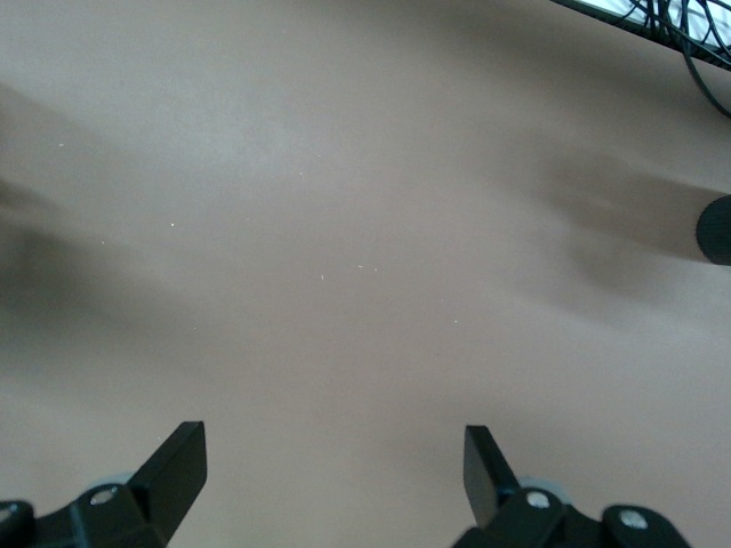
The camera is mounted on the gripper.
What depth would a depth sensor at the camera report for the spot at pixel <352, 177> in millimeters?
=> 599mm
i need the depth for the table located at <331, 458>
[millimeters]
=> 630mm
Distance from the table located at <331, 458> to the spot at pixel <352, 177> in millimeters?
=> 397mm
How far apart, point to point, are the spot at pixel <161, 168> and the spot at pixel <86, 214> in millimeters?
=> 125mm
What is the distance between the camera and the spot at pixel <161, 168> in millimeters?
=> 603mm
